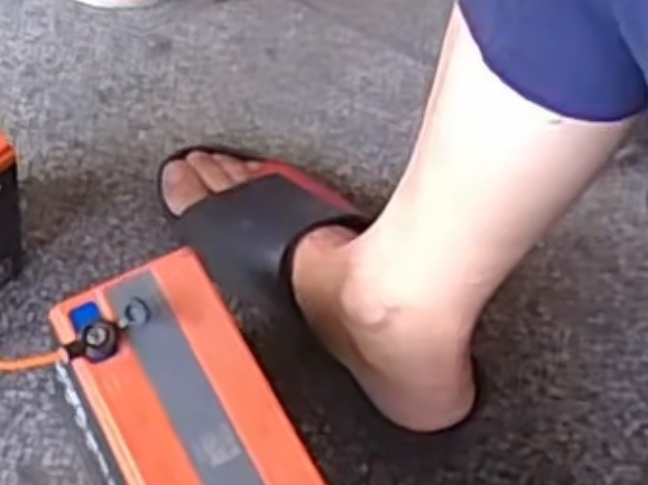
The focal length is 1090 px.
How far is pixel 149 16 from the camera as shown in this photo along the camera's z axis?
2.585ft

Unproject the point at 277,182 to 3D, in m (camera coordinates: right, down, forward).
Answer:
(-0.030, -0.038, 0.689)

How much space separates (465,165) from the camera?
0.49 metres

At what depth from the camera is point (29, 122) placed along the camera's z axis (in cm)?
73.0

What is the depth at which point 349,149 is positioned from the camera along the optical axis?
2.537 feet

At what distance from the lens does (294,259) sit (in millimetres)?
635

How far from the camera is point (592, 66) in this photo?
16.67 inches

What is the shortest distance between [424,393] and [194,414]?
0.17 m

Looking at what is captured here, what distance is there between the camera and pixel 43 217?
70.1 cm

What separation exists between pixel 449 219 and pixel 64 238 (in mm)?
292

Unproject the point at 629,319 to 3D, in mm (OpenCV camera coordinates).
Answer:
(192, 47, 767)

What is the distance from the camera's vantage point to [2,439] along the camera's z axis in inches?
25.10

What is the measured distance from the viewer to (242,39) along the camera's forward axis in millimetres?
795

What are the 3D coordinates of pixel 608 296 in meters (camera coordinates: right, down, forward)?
(0.181, 0.033, 0.773)

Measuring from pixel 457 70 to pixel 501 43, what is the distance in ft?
0.14

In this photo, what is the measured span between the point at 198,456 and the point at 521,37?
0.22 m
